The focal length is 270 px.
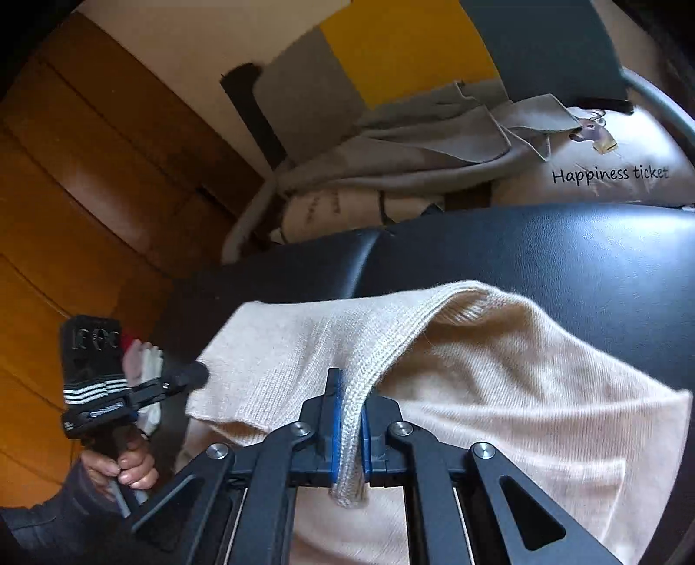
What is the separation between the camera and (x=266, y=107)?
717mm

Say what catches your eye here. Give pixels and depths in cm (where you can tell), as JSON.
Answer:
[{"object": "wooden floor", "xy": [65, 217]}, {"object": "grey garment", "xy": [413, 144], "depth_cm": 48.8}]

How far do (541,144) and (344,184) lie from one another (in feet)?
1.451

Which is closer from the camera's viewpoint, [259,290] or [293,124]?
[259,290]

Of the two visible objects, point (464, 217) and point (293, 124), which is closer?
point (464, 217)

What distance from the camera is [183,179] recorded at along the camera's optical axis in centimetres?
91.7

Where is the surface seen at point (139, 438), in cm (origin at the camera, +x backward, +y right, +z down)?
(-19.9, -22.5, 14.8)

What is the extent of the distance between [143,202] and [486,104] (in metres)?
1.191

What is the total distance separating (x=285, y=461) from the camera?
6.1 cm

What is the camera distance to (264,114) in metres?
0.744

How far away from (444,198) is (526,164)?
0.182 m

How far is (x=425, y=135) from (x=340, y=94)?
32.0 cm

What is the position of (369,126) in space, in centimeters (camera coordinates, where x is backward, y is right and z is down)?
(-59.1, 6.4, -46.2)

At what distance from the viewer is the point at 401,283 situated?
0.251 m

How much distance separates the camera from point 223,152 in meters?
1.050

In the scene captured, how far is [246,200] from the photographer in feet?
3.748

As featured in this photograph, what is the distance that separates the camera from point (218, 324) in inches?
17.13
